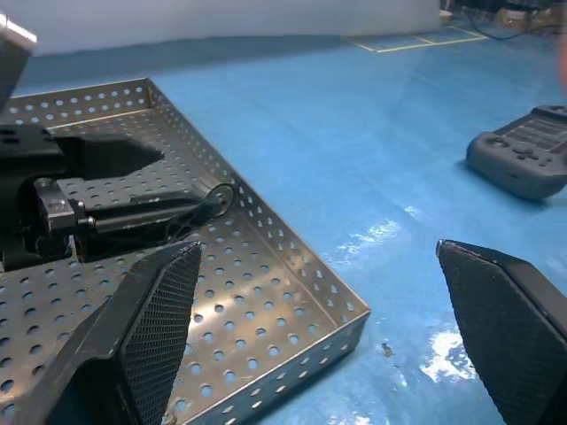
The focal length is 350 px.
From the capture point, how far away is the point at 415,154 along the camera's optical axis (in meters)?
0.409

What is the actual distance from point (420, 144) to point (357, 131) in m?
0.079

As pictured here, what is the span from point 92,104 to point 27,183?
0.301m

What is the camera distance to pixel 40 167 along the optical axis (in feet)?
0.520

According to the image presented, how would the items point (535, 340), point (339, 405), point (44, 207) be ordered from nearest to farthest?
1. point (535, 340)
2. point (44, 207)
3. point (339, 405)

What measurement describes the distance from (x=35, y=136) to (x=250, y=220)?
0.161 meters

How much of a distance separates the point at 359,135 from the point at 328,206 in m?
0.161

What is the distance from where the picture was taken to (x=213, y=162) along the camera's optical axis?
12.84 inches

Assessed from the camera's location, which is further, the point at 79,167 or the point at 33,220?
the point at 79,167

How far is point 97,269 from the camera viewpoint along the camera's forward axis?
0.824ft

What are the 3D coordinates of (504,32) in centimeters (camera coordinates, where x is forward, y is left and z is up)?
(97.8, -64.0, 51.1)

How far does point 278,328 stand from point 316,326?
0.024 metres

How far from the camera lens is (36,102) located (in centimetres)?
37.6

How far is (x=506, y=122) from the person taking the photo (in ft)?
1.622

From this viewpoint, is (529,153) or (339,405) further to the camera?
(529,153)

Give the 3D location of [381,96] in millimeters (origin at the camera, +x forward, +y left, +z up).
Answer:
(549, -163, 183)

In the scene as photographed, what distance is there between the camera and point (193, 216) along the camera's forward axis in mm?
195

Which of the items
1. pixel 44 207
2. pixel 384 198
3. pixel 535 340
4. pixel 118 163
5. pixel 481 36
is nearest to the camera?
pixel 535 340

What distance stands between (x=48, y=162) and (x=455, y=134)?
458 millimetres

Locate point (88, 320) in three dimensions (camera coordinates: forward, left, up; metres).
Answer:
(0.065, 0.035, -0.020)

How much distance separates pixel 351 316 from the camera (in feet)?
0.678

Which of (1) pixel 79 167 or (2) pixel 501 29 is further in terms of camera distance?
(2) pixel 501 29

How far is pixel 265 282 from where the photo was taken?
25.0cm
